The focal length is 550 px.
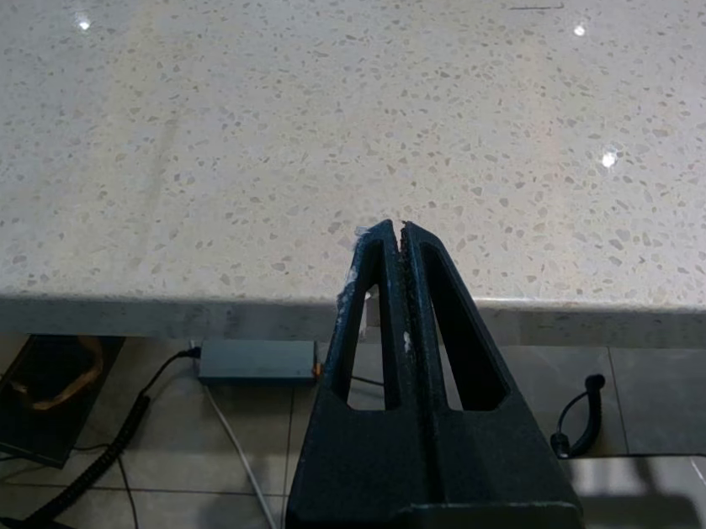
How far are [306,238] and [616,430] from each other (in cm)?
100.2

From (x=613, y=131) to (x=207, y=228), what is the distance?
0.16m

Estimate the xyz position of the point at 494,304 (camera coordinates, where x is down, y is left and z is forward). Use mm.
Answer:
(13, -48, 187)

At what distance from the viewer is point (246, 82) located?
0.23 m

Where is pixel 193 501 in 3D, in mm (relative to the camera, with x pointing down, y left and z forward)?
(406, 272, 932)

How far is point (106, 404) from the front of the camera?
1.01 meters

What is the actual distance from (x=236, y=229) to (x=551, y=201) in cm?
11.8

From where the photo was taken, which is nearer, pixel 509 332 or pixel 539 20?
pixel 509 332

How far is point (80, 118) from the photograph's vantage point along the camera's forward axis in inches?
8.92

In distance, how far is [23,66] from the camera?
0.24 m

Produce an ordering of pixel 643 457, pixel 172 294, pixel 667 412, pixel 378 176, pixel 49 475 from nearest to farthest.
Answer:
pixel 172 294, pixel 378 176, pixel 643 457, pixel 49 475, pixel 667 412

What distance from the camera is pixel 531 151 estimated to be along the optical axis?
0.712 ft

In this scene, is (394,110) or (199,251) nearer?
(199,251)

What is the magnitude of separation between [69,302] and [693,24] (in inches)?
11.45

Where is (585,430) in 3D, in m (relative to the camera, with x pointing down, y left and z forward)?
(0.302, -0.424, 0.997)

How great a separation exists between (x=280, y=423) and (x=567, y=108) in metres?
0.88

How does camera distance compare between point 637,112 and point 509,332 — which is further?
point 637,112

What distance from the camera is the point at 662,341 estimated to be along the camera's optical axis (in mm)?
200

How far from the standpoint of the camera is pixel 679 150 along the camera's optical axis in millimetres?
218

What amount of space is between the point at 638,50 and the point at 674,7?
0.04 meters

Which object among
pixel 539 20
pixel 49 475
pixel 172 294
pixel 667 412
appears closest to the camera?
pixel 172 294

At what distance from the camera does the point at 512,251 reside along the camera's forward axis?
7.73 inches

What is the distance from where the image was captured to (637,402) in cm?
103.5
